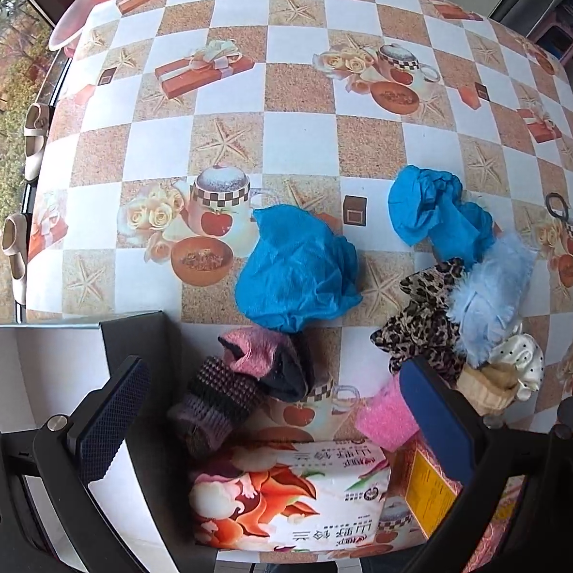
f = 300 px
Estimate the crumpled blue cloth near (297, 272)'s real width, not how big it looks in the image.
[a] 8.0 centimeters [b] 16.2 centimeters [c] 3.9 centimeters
[a] 8.0 centimeters
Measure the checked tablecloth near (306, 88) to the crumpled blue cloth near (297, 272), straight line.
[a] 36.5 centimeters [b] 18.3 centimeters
[b] 18.3 centimeters
